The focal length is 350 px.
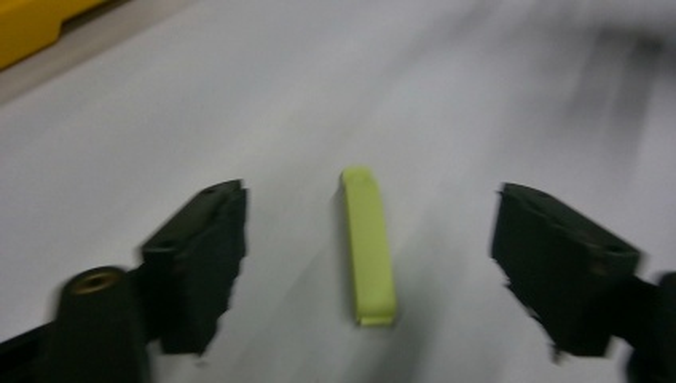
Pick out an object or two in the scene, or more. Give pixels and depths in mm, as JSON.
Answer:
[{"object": "green bar", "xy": [369, 243], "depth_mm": 125}]

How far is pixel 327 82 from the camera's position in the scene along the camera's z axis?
0.190 m

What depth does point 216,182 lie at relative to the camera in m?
0.149

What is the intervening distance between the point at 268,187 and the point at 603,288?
0.386 feet

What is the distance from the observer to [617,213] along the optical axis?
0.153 meters

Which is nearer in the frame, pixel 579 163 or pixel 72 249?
pixel 72 249

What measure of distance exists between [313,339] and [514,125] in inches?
5.73

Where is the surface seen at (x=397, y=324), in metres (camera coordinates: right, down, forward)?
(0.021, 0.046, 0.120)

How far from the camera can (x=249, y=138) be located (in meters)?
0.164

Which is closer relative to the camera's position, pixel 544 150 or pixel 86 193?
pixel 86 193

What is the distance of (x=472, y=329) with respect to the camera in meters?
0.120

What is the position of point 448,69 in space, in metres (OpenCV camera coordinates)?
(0.065, -0.072, 0.203)

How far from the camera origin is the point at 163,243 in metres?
0.065

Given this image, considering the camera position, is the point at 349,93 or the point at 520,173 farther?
the point at 349,93

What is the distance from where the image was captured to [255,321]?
11.8cm

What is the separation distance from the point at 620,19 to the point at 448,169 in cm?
20.8

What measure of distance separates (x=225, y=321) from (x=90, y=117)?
124 millimetres

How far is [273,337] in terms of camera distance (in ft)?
0.377
